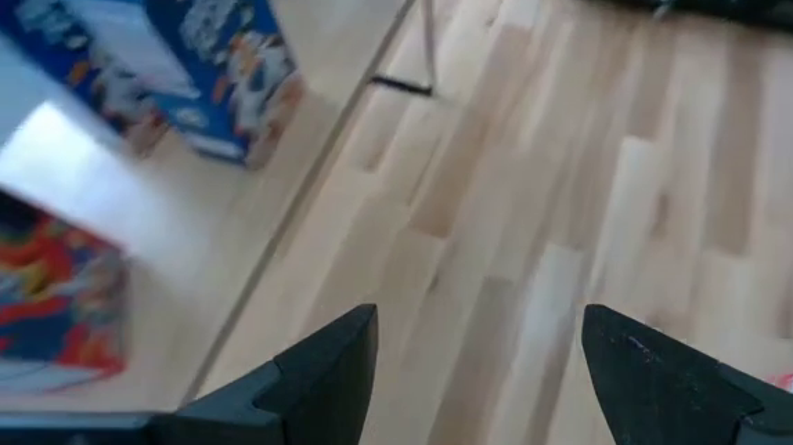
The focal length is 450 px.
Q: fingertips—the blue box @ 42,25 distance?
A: Approximately 9.6 in.
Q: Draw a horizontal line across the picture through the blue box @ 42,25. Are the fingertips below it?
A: Yes.
